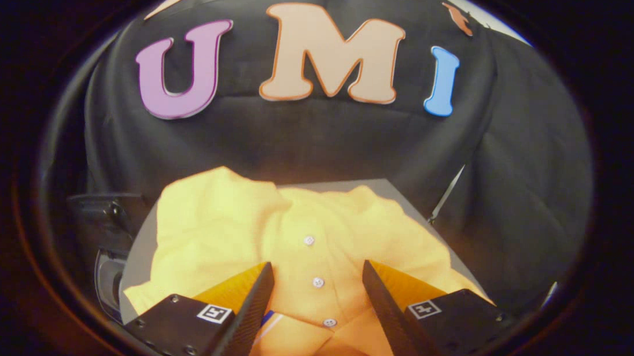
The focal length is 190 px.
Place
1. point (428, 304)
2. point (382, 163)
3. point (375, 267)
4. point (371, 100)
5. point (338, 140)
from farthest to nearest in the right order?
1. point (382, 163)
2. point (338, 140)
3. point (371, 100)
4. point (375, 267)
5. point (428, 304)

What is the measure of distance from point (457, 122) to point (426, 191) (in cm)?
34.9

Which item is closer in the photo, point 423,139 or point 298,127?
point 298,127

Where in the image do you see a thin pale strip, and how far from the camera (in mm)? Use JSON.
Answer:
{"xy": [447, 195], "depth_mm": 809}

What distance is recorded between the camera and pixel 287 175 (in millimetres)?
539

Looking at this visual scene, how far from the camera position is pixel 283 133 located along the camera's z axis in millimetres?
455

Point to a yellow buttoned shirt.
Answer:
(270, 235)

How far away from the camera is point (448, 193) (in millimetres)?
799

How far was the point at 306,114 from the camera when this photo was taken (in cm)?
43.1

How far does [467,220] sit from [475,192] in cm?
18.4

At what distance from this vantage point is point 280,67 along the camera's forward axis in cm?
33.8

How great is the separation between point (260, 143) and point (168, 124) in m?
0.282

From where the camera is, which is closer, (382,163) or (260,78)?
(260,78)

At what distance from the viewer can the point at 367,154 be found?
0.533 meters

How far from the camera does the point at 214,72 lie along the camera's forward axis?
31.4 centimetres

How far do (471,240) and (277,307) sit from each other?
106.4 cm

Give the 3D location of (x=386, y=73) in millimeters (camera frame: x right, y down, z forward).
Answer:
(166, -302, 378)

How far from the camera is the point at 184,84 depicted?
317mm

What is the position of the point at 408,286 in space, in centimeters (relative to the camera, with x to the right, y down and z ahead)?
(5.4, 7.3, 8.5)
